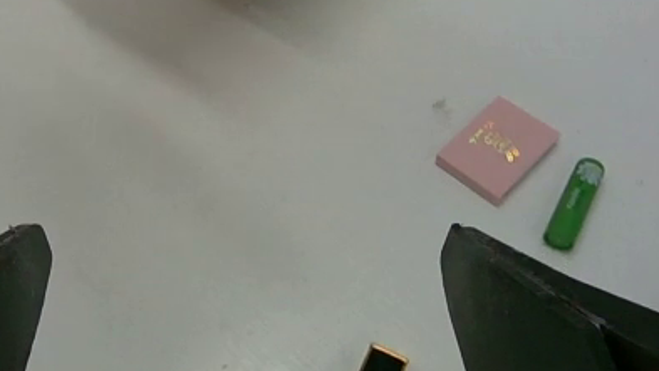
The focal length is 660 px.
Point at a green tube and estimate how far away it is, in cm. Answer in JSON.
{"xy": [565, 225], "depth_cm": 41.2}
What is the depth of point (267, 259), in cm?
43.1
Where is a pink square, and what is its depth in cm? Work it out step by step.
Pixel: (502, 145)
Edges: (471, 123), (525, 174)
Apparent size = sqrt((525 - 471)**2 + (174 - 123)**2) = 74 px
True size ~ 5.1 cm
Depth = focal length * true size / apparent size = 660 * 5.1 / 74 = 45.5 cm
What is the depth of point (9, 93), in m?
0.539
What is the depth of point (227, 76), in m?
0.528
